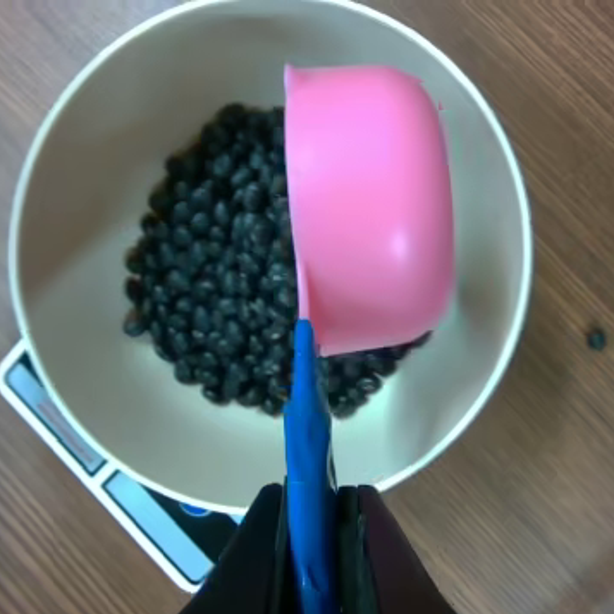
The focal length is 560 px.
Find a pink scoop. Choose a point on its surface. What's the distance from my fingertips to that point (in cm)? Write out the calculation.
Where the fingertips would meet: at (321, 513), depth ≈ 9.5 cm
Pink scoop: at (368, 174), depth ≈ 12.7 cm
Ahead = object depth − fingertip depth = 12.7 − 9.5 = 3.2 cm
Right of the fingertips ≈ 1.1 cm
Down from the fingertips ≈ -6.5 cm
Distance = √(ahead² + right² + down²) = √(3.2² + 1.1² + (-6.5)²) = 7.3 cm
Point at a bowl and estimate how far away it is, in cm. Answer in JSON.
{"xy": [203, 57], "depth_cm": 20.0}
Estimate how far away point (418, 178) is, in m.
0.13
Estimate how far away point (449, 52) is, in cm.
27.3
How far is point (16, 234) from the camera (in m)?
0.18
